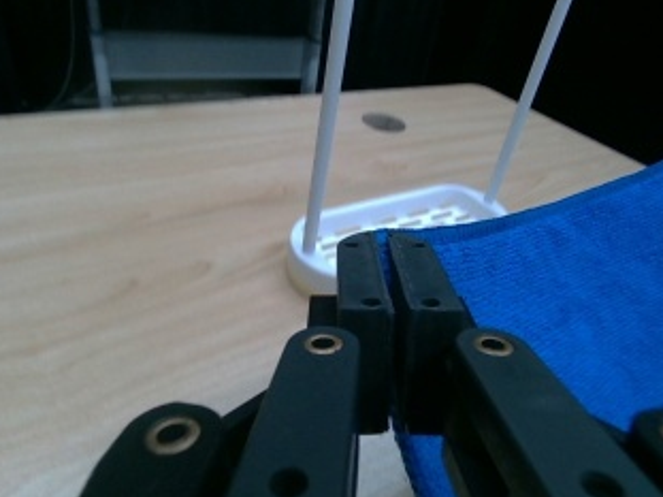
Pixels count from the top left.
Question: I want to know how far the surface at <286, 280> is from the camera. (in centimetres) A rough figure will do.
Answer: 28cm

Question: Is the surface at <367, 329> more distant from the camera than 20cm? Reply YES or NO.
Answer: NO

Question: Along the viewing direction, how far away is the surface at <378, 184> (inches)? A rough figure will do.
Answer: 15in

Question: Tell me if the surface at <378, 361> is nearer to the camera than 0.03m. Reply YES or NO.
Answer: NO

